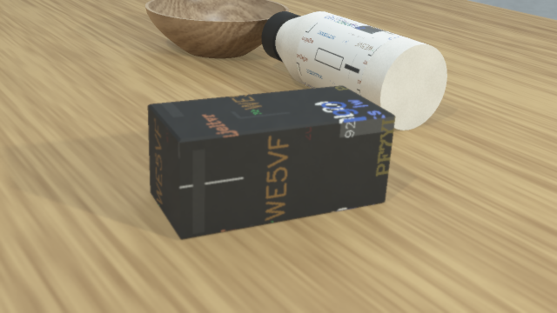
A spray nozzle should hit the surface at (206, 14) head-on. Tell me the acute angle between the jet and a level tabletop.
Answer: approximately 40 deg
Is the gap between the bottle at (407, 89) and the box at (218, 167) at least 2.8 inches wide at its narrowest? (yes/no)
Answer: no
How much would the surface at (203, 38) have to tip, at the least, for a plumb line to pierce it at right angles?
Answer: approximately 50 deg
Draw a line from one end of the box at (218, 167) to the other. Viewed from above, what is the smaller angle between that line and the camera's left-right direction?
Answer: approximately 25 deg
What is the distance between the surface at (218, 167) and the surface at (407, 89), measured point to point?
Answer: approximately 5.4 inches
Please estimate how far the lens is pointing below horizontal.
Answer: approximately 23 deg
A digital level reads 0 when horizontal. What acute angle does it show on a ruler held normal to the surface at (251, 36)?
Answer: approximately 37 deg
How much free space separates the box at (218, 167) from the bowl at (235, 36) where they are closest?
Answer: approximately 6.1 inches
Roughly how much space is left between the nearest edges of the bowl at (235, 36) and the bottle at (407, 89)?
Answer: approximately 0.4 inches
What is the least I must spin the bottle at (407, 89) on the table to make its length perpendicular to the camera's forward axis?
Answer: approximately 57 deg
